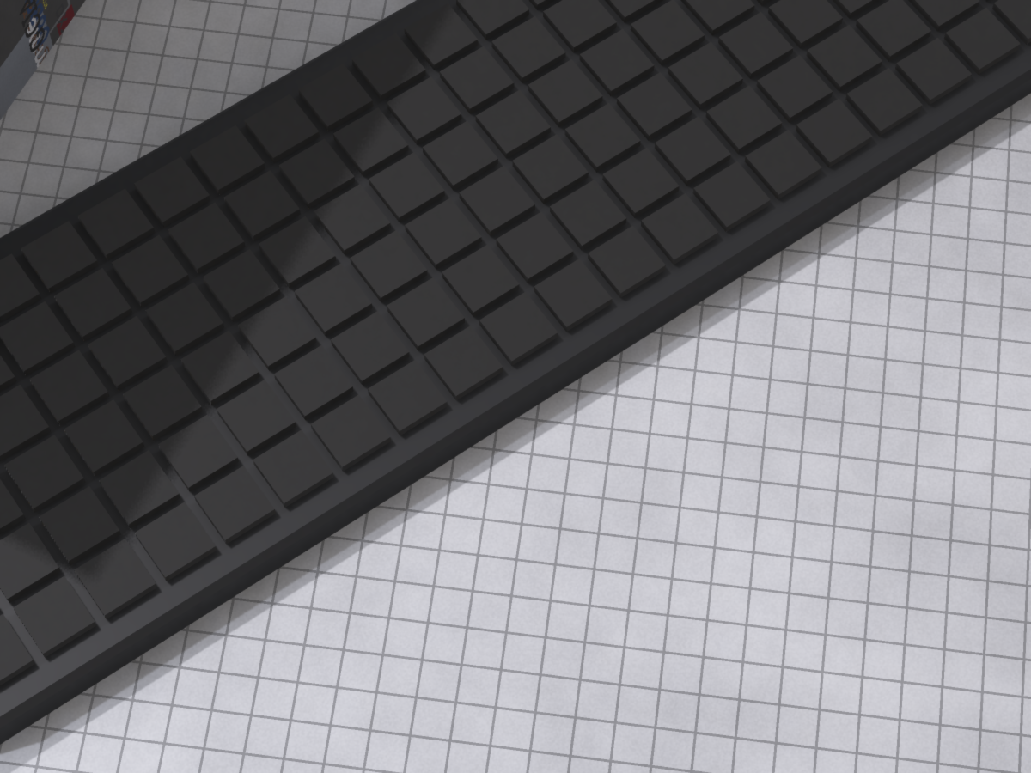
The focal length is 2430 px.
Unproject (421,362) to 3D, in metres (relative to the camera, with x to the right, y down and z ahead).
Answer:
(-0.027, -0.007, 0.688)

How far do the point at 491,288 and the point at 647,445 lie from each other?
0.063 meters

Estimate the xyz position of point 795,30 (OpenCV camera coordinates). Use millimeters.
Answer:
(84, -108, 734)

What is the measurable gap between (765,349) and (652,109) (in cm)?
8.0

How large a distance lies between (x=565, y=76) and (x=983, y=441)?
6.47 inches

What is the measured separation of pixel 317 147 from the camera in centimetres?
71.6

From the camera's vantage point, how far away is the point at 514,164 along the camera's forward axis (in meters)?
0.714

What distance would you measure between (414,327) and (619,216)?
6.9 centimetres

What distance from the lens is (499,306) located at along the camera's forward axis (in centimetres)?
69.6

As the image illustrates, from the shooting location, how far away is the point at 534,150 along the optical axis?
2.347 ft

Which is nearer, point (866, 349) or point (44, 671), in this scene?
point (44, 671)

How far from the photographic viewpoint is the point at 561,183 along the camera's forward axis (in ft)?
2.331

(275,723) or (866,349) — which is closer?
(275,723)

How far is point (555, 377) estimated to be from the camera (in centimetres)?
68.8

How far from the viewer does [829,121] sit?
72.0cm

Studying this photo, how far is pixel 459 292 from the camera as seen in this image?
0.694 metres

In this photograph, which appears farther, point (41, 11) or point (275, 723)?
point (41, 11)

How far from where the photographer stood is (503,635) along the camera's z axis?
666 millimetres

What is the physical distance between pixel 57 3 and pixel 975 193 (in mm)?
284

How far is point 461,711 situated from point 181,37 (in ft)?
0.774

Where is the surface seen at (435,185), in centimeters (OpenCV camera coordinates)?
(-2.3, -5.9, 71.0)
